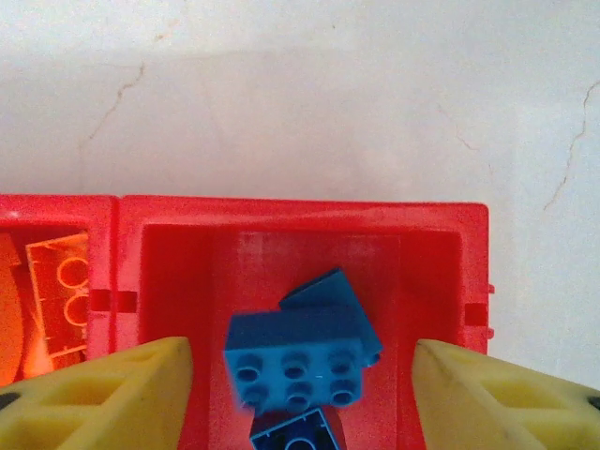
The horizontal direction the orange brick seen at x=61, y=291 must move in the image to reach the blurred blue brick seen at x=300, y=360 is right.
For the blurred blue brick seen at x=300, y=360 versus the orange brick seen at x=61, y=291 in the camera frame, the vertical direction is down.
